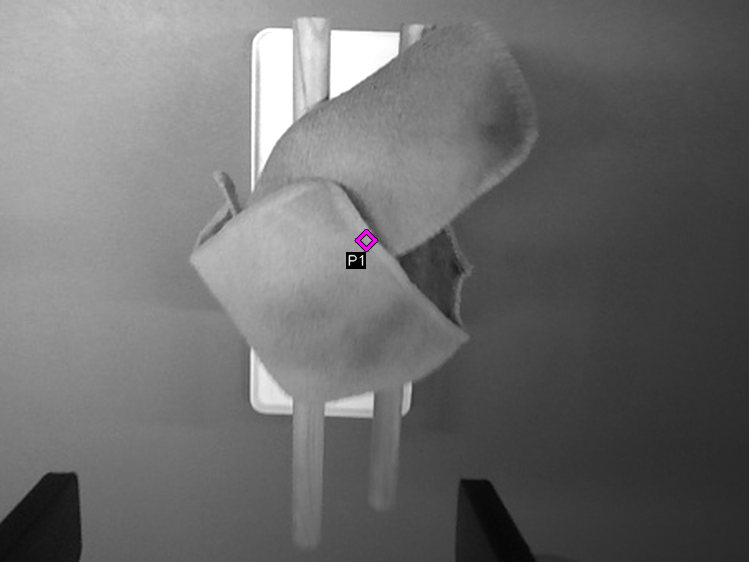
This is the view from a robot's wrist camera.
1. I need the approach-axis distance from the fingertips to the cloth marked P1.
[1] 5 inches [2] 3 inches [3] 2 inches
2
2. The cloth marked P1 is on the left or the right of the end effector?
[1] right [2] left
1
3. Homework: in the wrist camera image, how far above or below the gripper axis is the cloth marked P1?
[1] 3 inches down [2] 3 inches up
2
